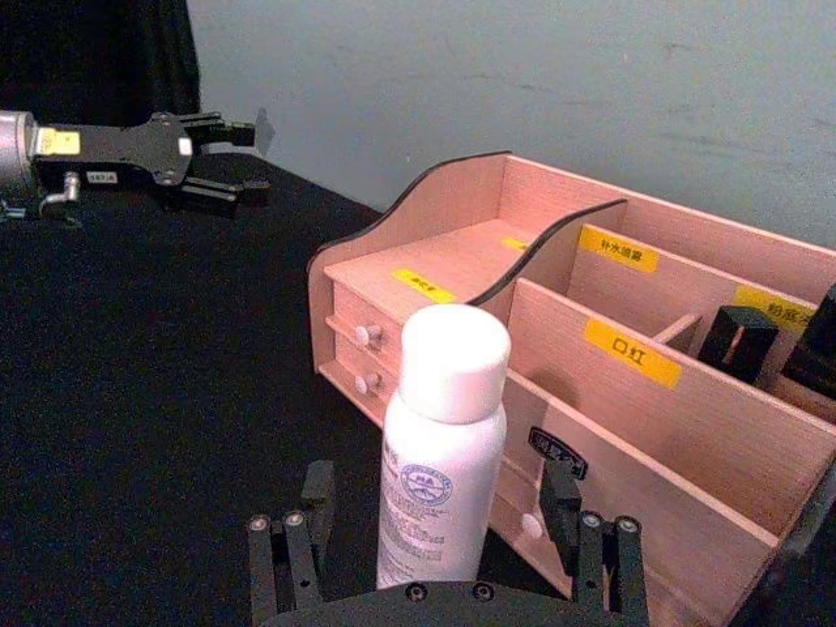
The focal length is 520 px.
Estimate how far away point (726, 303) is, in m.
0.265
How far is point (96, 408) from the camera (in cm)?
32.8
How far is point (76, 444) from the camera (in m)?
0.301
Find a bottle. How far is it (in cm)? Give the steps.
Location: (439, 460)
Edge pixels: (382, 444), (502, 450)
Size in pixels = sqrt((502 - 382)**2 + (450 - 444)**2) = 120 px
Real size ~ 4.1 cm
Distance = focal length * real size / size in pixels = 520 * 4.1 / 120 = 17.8 cm
